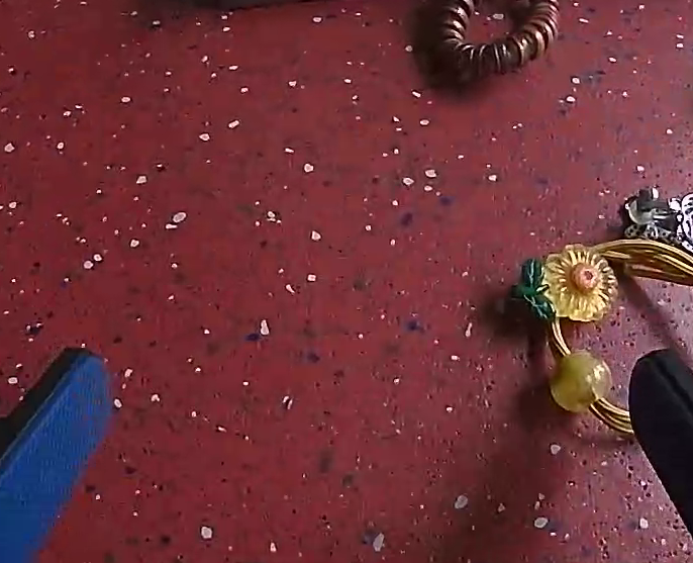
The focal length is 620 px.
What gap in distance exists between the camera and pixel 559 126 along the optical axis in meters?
0.173

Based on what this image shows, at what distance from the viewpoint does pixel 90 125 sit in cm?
18.2

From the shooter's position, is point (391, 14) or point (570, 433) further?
point (391, 14)

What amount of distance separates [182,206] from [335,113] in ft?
0.173

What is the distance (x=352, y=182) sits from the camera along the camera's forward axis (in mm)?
166

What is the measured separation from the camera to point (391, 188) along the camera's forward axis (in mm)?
165

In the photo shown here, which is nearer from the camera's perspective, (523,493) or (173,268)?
(523,493)

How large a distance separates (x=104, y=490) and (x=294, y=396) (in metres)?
0.050

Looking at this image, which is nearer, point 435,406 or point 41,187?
point 435,406

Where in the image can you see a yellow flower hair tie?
(626, 327)

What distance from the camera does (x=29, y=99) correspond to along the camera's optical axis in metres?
0.190

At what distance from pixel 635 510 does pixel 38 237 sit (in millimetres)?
168

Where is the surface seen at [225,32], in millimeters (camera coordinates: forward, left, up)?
(199, 42, 84)

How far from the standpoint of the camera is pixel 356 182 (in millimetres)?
166

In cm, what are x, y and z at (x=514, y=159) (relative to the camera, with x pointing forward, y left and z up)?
(16.8, -4.7, 3.4)

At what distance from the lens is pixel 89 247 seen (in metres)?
0.160

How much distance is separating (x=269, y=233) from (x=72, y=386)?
0.073m

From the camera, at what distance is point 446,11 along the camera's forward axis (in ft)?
0.601
